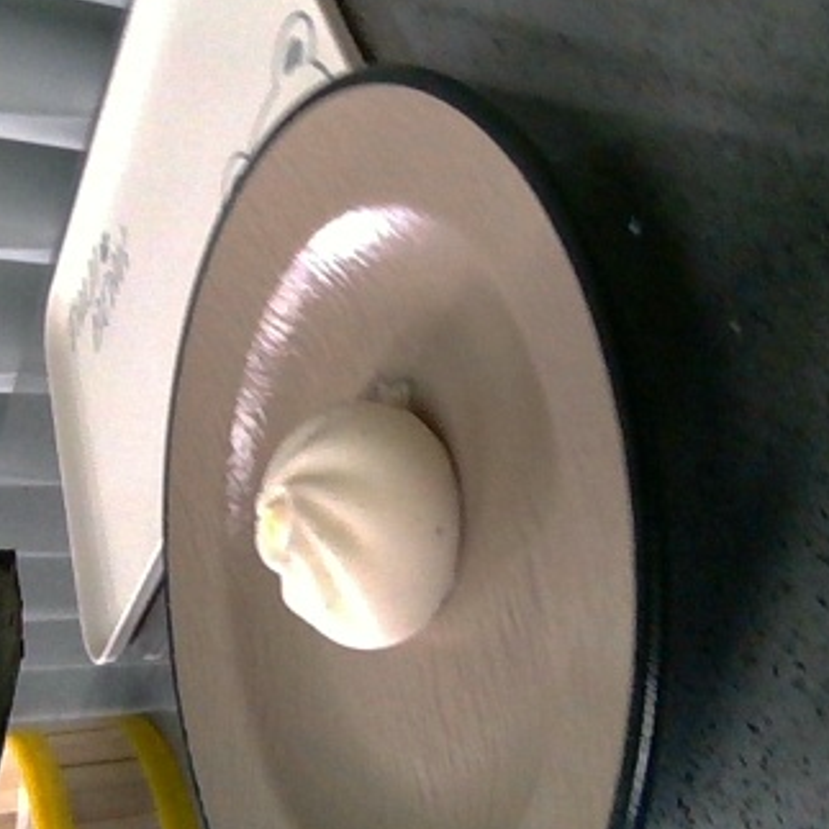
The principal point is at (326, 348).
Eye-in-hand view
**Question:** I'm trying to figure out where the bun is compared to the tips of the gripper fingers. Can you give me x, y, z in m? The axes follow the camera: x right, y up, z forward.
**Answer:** (0.000, -0.014, 0.125)

